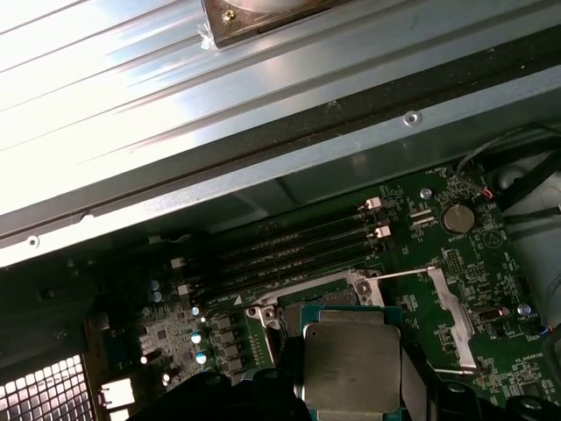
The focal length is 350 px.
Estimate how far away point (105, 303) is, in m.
0.259
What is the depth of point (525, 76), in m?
0.103
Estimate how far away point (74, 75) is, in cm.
32.4
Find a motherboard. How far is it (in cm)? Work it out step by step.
Location: (417, 243)
Endpoints: (134, 302), (528, 283)
Apparent size = sqrt((528 - 134)**2 + (302 - 283)**2) = 394 px
True size ~ 28.6 cm
Depth = focal length * true size / apparent size = 350 * 28.6 / 394 = 25.4 cm
